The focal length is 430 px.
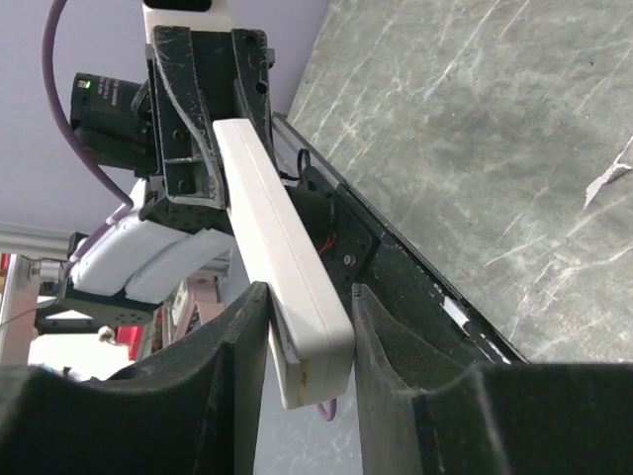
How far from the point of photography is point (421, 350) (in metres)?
0.085

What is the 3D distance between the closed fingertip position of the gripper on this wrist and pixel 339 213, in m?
0.343

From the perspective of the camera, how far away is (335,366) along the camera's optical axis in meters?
0.127

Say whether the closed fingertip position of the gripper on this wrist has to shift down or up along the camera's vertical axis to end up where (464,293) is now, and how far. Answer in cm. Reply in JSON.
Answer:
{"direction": "down", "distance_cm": 2.6}

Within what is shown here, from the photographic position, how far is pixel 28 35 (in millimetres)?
559

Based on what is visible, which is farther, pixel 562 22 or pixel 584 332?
pixel 562 22

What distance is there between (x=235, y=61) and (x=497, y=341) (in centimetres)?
25.7

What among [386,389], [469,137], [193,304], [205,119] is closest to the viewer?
[386,389]

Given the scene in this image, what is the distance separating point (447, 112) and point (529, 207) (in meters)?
0.128

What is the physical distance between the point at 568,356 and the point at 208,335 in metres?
0.247

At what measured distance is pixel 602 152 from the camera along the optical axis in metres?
0.258

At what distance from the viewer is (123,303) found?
536mm

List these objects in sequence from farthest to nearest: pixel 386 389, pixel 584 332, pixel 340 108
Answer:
pixel 340 108, pixel 584 332, pixel 386 389

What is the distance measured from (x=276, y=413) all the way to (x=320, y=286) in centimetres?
47.9

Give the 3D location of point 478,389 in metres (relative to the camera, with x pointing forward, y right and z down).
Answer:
(0.036, 0.014, 0.013)

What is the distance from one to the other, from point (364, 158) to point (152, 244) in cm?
24.7

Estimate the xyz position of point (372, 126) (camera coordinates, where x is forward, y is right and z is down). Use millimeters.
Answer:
(480, 63, -125)

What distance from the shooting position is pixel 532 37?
0.315 meters

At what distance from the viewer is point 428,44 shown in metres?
0.417

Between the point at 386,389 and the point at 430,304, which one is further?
the point at 430,304

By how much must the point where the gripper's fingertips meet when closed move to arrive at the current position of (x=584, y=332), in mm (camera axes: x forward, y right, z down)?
(102, 162, 39)

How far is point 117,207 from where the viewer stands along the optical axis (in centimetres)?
71.2

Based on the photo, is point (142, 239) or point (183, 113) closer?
point (183, 113)

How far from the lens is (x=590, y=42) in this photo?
0.275 meters

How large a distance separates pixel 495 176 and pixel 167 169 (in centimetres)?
23.6

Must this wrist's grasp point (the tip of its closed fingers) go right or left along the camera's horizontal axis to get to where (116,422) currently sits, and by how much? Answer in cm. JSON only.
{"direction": "left", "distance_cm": 2.0}

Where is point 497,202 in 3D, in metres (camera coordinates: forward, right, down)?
(0.319, 0.137, -0.026)
